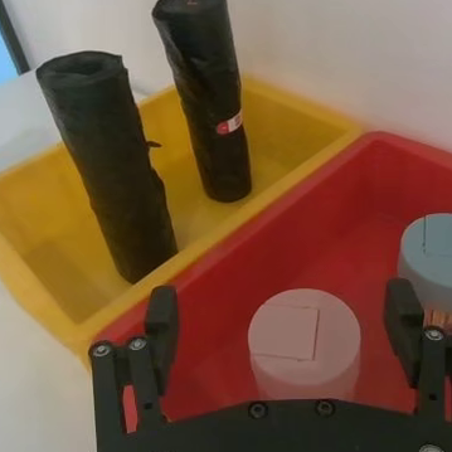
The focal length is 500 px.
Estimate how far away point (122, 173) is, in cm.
28.6
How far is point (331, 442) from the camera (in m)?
0.103
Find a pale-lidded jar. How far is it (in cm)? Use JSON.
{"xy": [302, 344], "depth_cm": 20.9}
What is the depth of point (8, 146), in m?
0.497
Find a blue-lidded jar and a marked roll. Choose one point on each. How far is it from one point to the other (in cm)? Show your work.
Blue-lidded jar: at (450, 266), depth ≈ 23.3 cm
Marked roll: at (202, 76), depth ≈ 33.0 cm
Gap in the image plane ≈ 17.0 cm
Depth gap = 33.0 − 23.3 = 9.7 cm
Total distance = √(gap in the image plane² + depth gap²) = √(17.0² + 9.7²) = 19.6 cm
